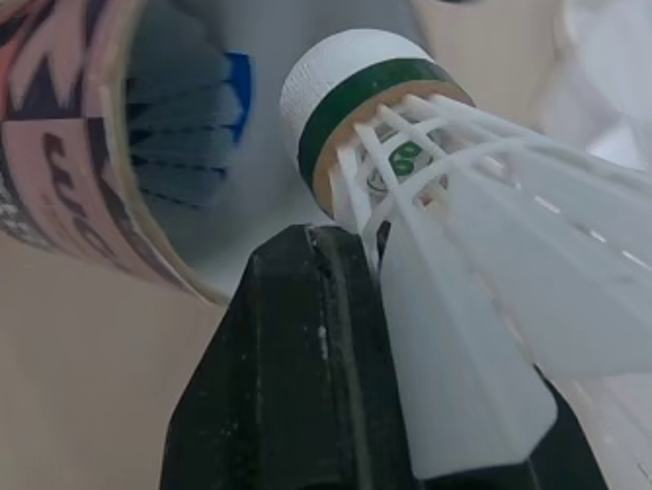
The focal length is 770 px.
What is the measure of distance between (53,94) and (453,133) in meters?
0.071

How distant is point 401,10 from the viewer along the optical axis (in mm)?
134

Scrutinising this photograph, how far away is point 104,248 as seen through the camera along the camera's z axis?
5.02 inches

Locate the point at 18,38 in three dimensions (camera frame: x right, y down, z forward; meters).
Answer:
(-0.062, -0.042, 0.148)

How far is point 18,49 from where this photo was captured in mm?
145

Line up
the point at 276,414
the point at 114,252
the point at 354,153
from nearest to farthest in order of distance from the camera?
the point at 276,414 < the point at 354,153 < the point at 114,252

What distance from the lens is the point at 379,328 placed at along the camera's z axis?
69 millimetres

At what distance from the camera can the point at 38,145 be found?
0.433 feet

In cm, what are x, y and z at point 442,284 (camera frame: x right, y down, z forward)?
(1.0, 0.3, 7.1)

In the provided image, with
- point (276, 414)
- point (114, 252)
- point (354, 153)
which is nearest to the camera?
point (276, 414)

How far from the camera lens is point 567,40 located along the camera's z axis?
0.490 metres

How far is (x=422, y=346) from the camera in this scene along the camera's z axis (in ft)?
0.222

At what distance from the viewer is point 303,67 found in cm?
10.9

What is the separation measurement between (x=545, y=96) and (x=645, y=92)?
0.289ft

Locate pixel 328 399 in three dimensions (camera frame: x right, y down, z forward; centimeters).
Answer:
(0.0, 1.2, 6.2)

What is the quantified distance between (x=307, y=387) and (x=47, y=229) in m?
0.101

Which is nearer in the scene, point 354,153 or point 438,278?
point 438,278

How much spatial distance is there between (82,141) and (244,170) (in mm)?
38

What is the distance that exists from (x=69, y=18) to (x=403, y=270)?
0.084 meters

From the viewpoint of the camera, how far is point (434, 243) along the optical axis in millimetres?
75
